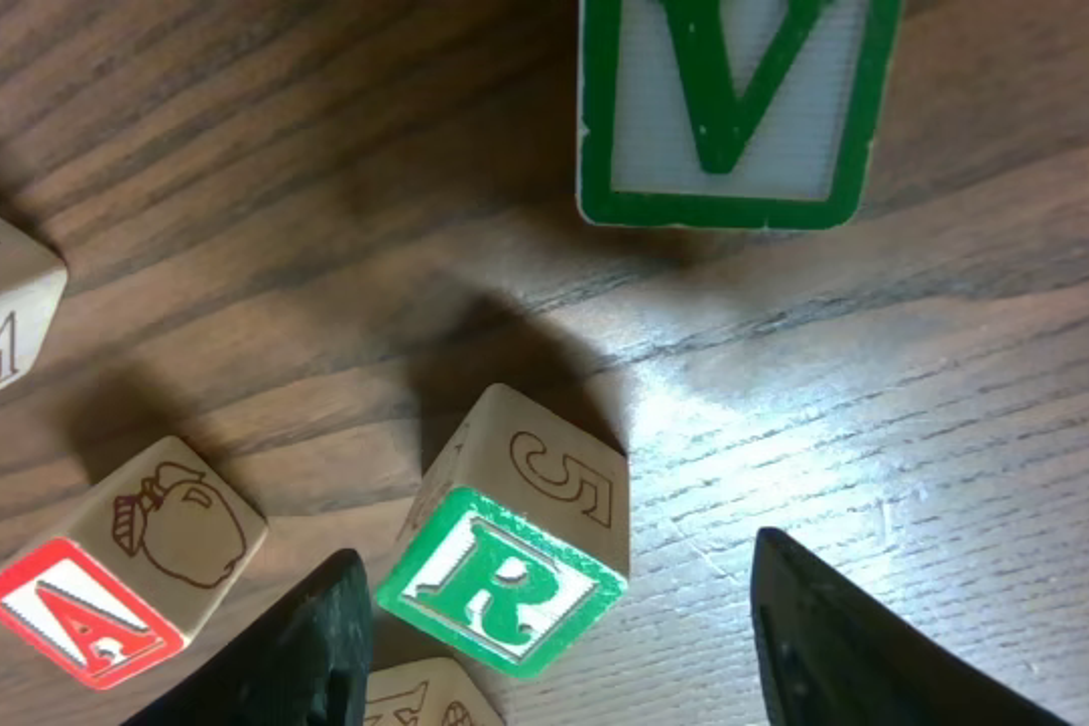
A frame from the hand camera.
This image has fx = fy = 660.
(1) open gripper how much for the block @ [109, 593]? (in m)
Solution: 0.029 meters
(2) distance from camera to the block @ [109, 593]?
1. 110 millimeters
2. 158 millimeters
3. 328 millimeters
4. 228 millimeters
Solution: 1
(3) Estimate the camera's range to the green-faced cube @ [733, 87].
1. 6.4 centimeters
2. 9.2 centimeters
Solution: 1
